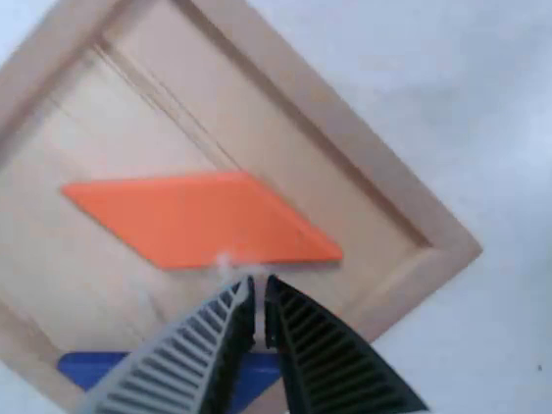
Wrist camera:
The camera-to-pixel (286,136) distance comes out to 122 mm.
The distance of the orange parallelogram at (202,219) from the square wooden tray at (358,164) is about 47 mm.
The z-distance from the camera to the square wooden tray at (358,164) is 123 mm.
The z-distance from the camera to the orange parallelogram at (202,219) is 126 mm.
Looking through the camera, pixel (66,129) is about 124 mm away.
